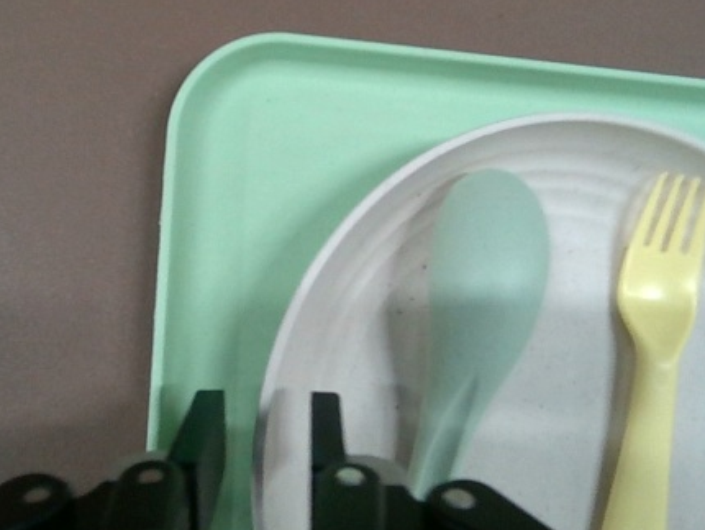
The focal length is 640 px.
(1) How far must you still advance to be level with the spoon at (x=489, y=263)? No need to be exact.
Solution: 3 cm
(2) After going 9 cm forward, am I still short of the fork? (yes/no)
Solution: No
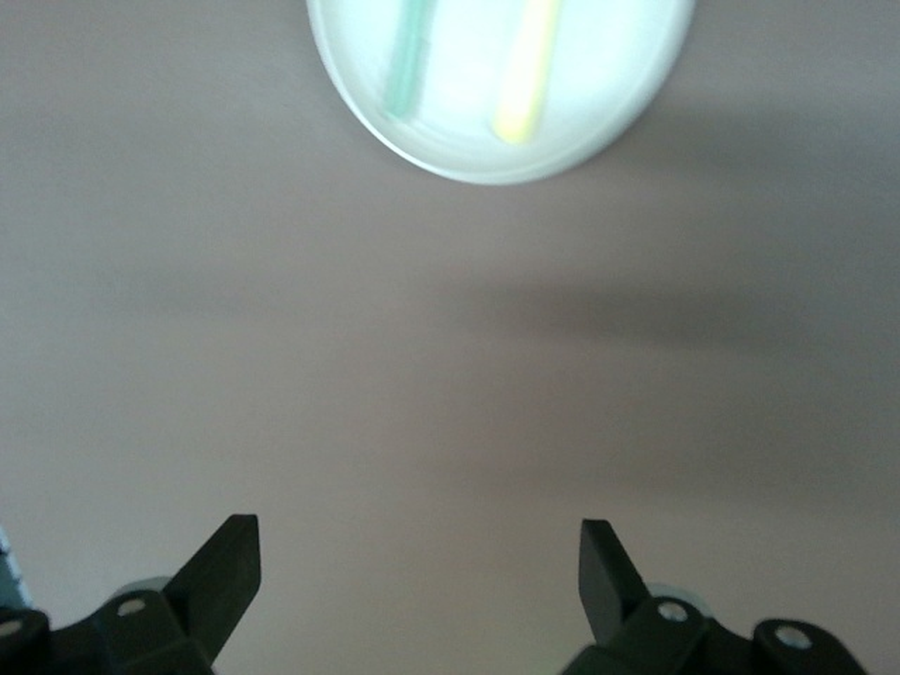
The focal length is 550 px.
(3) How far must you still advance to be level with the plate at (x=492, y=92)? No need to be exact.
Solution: 18 cm
